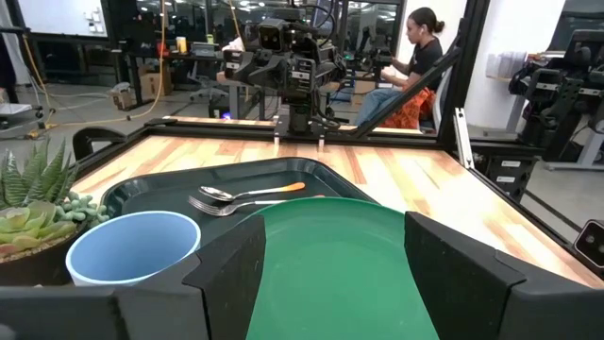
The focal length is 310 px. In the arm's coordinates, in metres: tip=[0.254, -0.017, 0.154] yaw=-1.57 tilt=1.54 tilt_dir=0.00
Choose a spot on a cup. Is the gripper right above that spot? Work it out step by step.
Cup: at (125, 250)
Spot straight below the gripper: below the image
Gap right in the image ≈ -0.140 m
Gap up in the image ≈ 0.094 m
Image right, in the arm's axes = (cos(yaw), sin(yaw)) = (cos(-1.57), sin(-1.57)) = (0.001, -1.000)
Image up, in the arm's axes = (-sin(yaw), cos(yaw)) = (1.000, 0.001)
Move = gap right × image right + gap up × image up = -0.140 × (0.001, -1.000) + 0.094 × (1.000, 0.001) = (0.094, 0.140) m
New position = tip + move = (0.254, -0.017) + (0.094, 0.140) = (0.348, 0.123) m
Distance to move = √(0.094² + 0.140²) = 0.169 m
Lined up (within 0.02 m)? 0.169 ≥ 0.02, so no
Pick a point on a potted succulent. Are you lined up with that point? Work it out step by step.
Potted succulent: at (47, 216)
Spot straight below the gripper: below the image
Gap right in the image ≈ -0.243 m
Gap up in the image ≈ 0.149 m
Image right, in the arm's axes = (cos(yaw), sin(yaw)) = (cos(-1.57), sin(-1.57)) = (0.001, -1.000)
Image up, in the arm's axes = (-sin(yaw), cos(yaw)) = (1.000, 0.001)
Move = gap right × image right + gap up × image up = -0.243 × (0.001, -1.000) + 0.149 × (1.000, 0.001) = (0.149, 0.243) m
New position = tip + move = (0.254, -0.017) + (0.149, 0.243) = (0.403, 0.226) m
Distance to move = √(0.149² + 0.243²) = 0.285 m
Lined up (within 0.02 m)? 0.285 ≥ 0.02, so no
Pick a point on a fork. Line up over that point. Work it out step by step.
Fork: at (212, 211)
Spot straight below the gripper: below the image
Gap right in the image ≈ -0.132 m
Gap up in the image ≈ 0.289 m
Image right, in the arm's axes = (cos(yaw), sin(yaw)) = (cos(-1.57), sin(-1.57)) = (0.001, -1.000)
Image up, in the arm's axes = (-sin(yaw), cos(yaw)) = (1.000, 0.001)
Move = gap right × image right + gap up × image up = -0.132 × (0.001, -1.000) + 0.289 × (1.000, 0.001) = (0.289, 0.132) m
New position = tip + move = (0.254, -0.017) + (0.289, 0.132) = (0.543, 0.115) m
Distance to move = √(0.289² + 0.132²) = 0.318 m
Lined up before the move (within 0.02 m)? 0.318 ≥ 0.02, so no
